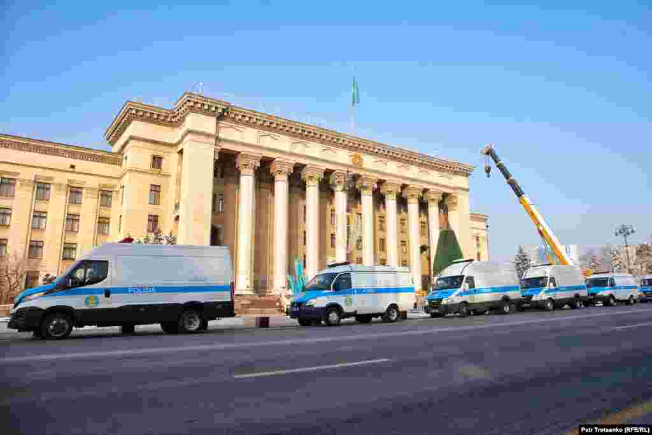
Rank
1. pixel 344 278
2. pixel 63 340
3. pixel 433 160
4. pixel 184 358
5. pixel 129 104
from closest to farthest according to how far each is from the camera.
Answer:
pixel 184 358 < pixel 63 340 < pixel 344 278 < pixel 129 104 < pixel 433 160

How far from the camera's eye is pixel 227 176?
39.5 meters

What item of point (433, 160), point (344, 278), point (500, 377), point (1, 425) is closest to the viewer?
point (1, 425)

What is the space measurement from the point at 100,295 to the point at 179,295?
90.0 inches

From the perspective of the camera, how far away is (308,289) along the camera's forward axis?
17609mm

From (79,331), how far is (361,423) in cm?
1497

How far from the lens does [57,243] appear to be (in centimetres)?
3531

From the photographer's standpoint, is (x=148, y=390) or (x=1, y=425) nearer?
(x=1, y=425)

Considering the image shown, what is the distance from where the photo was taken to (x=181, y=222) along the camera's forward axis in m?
33.8

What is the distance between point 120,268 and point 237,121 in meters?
26.3

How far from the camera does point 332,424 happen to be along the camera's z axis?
3.77m

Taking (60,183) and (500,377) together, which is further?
(60,183)

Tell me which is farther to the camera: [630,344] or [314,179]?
[314,179]

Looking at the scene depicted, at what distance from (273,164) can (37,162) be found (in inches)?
763

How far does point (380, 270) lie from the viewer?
61.9ft

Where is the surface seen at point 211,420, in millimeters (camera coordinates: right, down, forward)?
(-1040, 1848, 3908)

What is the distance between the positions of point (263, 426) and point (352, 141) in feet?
137

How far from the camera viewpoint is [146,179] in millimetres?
35812

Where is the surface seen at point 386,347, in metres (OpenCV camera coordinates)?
(1.26, 2.70, 8.92)

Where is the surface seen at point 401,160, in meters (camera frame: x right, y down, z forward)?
(8.53, -6.41, 48.56)

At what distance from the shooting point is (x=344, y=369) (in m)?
6.37

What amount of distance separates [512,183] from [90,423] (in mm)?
40586

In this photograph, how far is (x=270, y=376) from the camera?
591 cm
